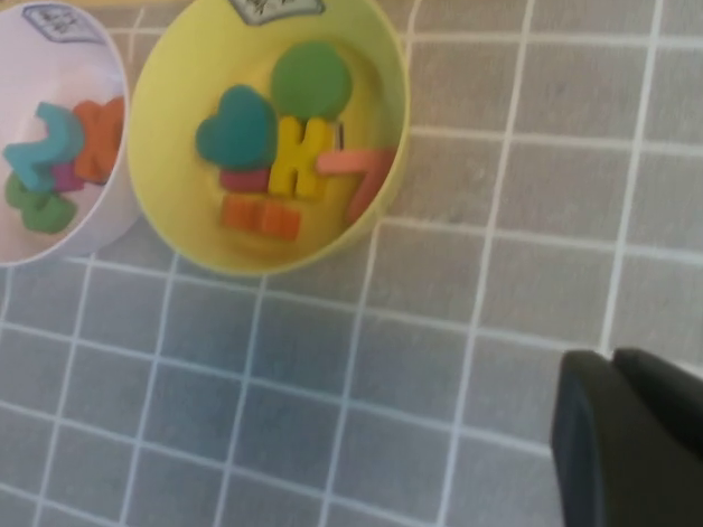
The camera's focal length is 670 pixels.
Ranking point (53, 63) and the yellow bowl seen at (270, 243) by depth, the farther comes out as point (53, 63).
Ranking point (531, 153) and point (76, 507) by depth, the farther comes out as point (76, 507).
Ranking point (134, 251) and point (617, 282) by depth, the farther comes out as point (134, 251).
